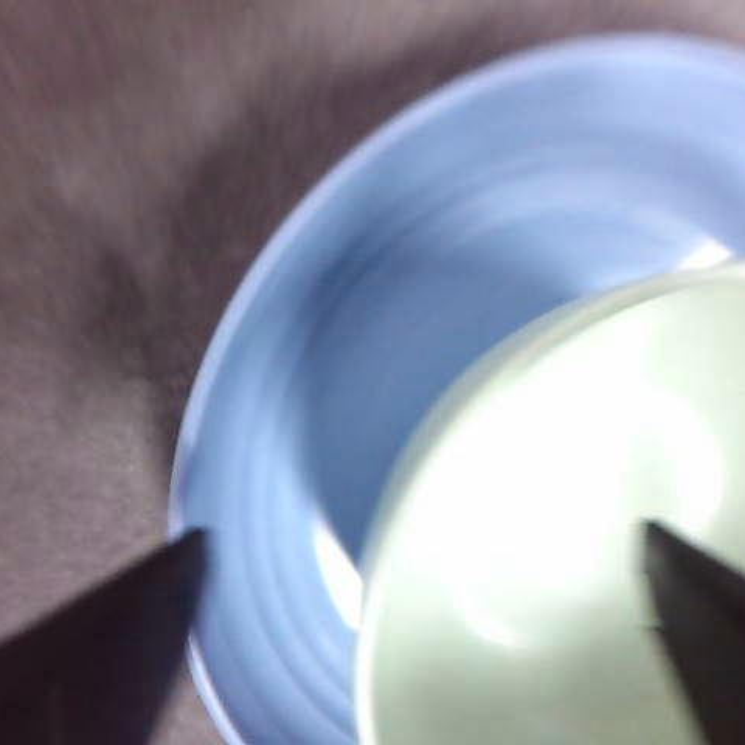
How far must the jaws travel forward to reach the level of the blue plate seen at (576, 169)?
0.069 meters.
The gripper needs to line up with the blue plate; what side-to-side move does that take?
Right: 0.034 meters.
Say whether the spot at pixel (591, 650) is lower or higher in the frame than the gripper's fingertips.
Lower.
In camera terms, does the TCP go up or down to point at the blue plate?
Up.
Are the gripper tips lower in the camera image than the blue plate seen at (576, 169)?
Yes.
